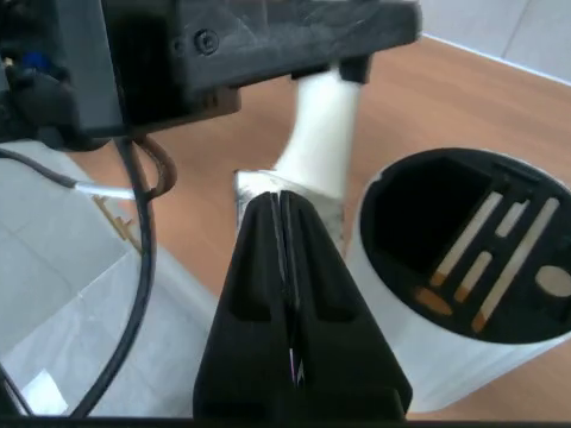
1. Give me the range from the camera to pixel column 557, row 328. Give it in millimetres. Answer in a sentence.
The depth is 230 mm.
2. What depth does the camera see pixel column 382, row 79 at, in millimetres? Tell me briefly.
Somewhere near 711 mm.
3. What's the 3D distance pixel column 557, row 328 to pixel column 110, row 153, in millimetres? Tell me briefly.
Somewhere around 616 mm.
4. How far is pixel column 110, row 153 from me, looking through this camera, in millimetres? Tell me briefly.
623 mm.
